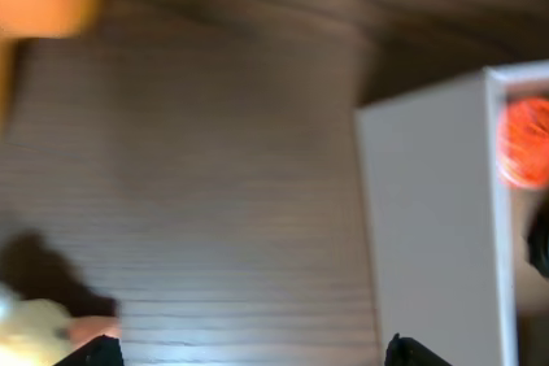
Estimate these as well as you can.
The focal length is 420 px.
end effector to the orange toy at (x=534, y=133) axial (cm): 16.1
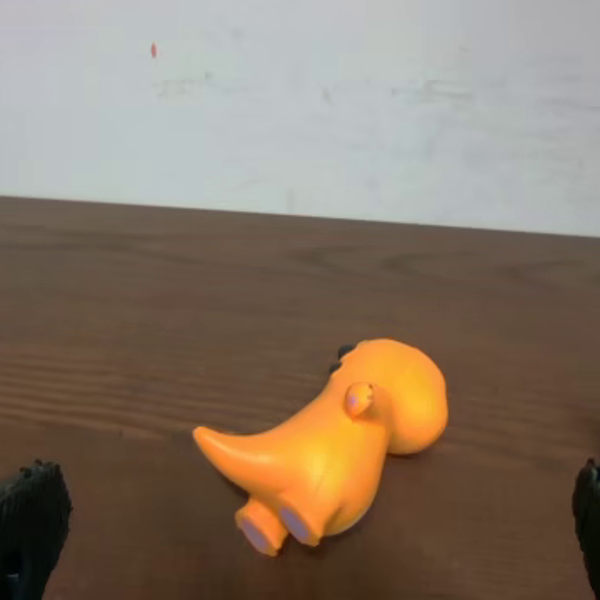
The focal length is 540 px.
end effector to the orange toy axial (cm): 11.0
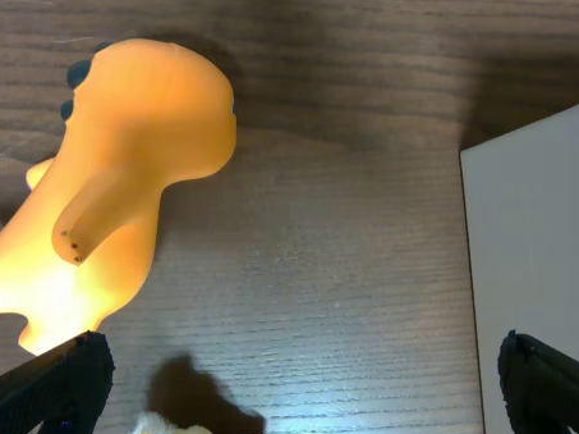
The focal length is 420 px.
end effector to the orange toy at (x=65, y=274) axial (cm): 5.7
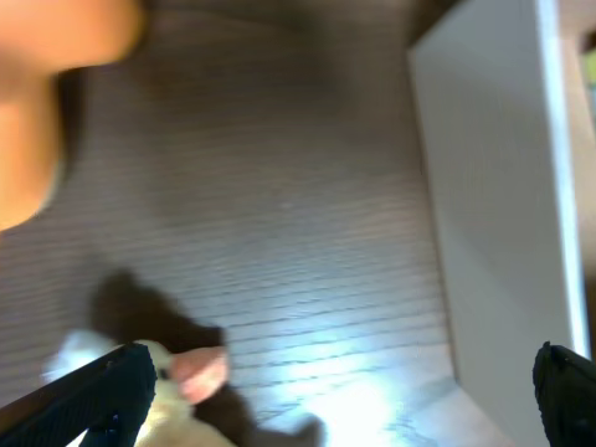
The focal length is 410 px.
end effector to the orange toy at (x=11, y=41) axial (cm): 6.8
